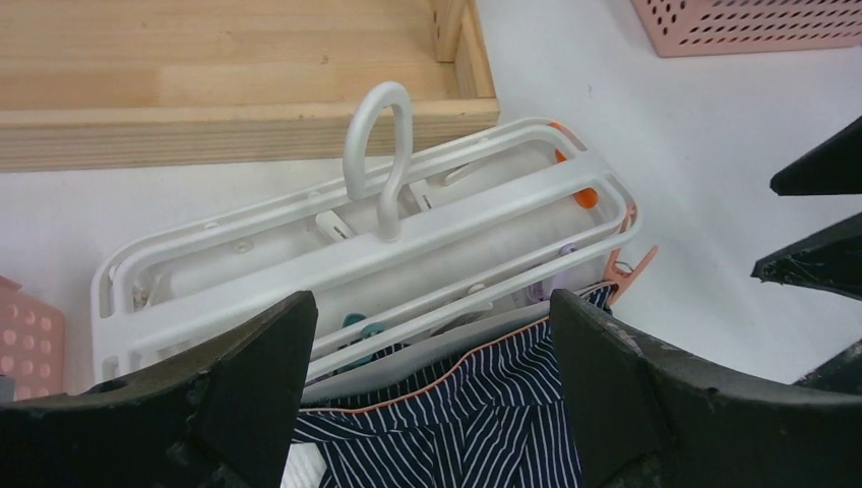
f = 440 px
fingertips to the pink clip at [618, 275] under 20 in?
yes
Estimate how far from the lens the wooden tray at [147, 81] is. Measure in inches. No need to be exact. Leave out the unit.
14
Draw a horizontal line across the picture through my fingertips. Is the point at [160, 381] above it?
no
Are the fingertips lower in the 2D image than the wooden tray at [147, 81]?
yes
